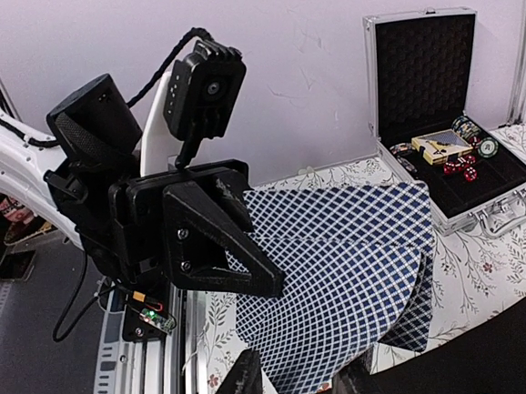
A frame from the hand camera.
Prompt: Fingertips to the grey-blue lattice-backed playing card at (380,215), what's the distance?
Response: Approximately 55 mm

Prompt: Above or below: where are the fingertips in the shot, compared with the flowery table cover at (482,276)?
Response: Below

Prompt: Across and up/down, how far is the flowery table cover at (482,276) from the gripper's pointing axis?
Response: 238 mm right, 138 mm down

